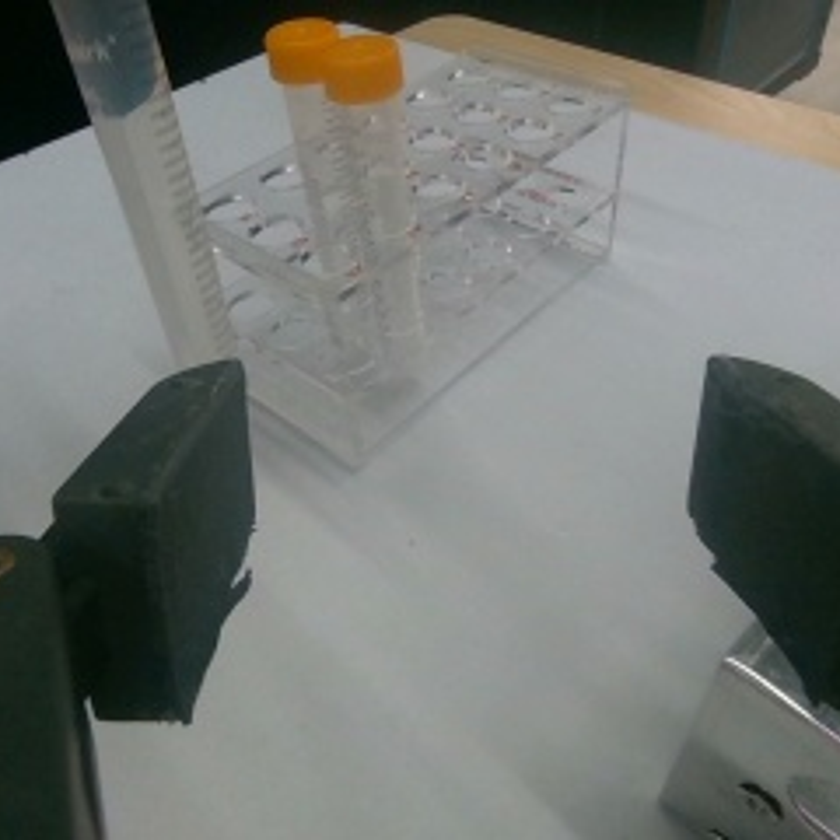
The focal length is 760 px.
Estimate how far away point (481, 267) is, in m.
0.28
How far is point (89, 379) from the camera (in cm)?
30.0
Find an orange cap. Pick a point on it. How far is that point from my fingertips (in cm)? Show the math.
Where the fingertips would meet: at (479, 464), depth ≈ 11.2 cm
Orange cap: at (362, 61), depth ≈ 19.2 cm
Forward = object depth - fingertip depth = 19.2 - 11.2 = 8.0 cm
Right of the fingertips ≈ -2.3 cm
Down from the fingertips ≈ -9.7 cm
Straight-line distance = √(forward² + right² + down²) = √(8.0² + (-2.3)² + (-9.7)²) = 12.8 cm
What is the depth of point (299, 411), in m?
0.26
